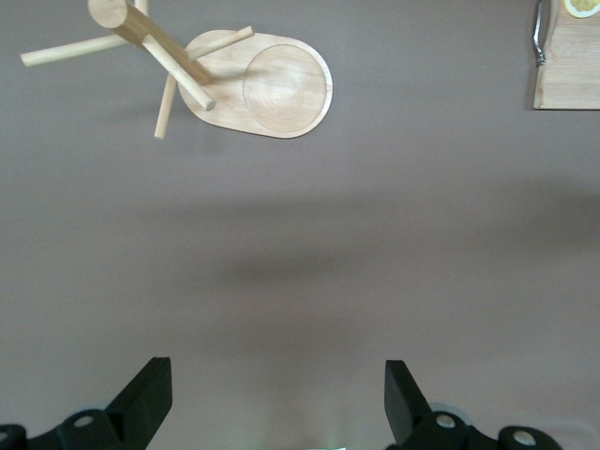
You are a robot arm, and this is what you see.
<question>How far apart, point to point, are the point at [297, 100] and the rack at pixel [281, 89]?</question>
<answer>0.027 meters or so.</answer>
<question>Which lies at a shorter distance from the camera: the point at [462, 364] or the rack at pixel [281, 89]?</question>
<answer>The rack at pixel [281, 89] is closer to the camera.</answer>
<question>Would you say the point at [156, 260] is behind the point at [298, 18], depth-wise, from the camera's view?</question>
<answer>Yes</answer>
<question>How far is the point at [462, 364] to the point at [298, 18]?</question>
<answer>They're about 0.639 meters apart.</answer>
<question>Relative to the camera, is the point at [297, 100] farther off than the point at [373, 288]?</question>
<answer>No</answer>
